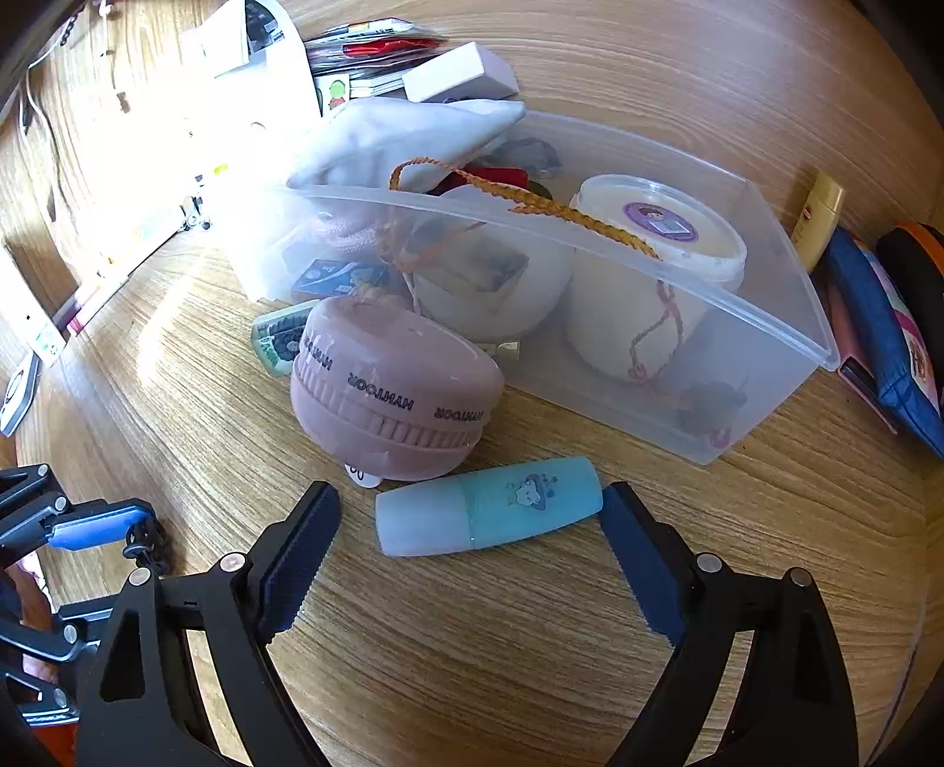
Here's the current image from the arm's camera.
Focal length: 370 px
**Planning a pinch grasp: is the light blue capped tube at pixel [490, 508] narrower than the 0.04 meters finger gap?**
Yes

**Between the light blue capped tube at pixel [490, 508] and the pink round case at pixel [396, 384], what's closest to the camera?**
The pink round case.

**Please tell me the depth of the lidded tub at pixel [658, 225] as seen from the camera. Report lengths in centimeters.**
10.5 centimeters or so.

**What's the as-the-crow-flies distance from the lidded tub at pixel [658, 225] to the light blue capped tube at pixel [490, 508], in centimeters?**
Around 11.0 centimeters.

